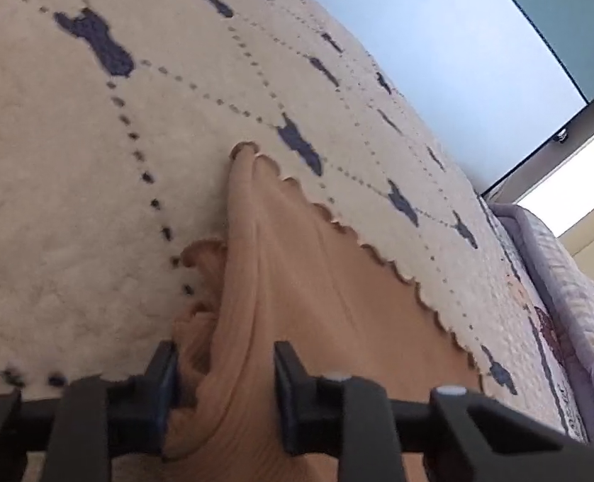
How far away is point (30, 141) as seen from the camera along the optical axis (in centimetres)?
18.7

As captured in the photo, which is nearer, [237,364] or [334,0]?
[237,364]

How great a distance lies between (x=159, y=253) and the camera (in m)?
0.208

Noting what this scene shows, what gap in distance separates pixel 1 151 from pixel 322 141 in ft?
1.150

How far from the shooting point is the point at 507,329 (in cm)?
62.9

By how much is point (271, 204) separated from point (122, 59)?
129mm

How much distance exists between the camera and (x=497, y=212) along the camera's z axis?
133.3 cm

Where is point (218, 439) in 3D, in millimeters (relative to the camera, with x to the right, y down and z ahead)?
(-19, 50, 127)

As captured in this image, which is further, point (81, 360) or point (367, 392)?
point (81, 360)

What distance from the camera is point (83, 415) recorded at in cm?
8.0

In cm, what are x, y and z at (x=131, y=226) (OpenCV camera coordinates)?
(-6.6, -0.6, 20.6)

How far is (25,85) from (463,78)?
152.4 centimetres

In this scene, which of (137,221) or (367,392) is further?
(137,221)

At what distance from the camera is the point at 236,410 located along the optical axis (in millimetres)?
132

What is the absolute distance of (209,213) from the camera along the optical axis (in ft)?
0.843

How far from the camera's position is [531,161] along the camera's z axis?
5.398 feet

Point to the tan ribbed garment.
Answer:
[299,267]

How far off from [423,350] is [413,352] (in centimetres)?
1.3
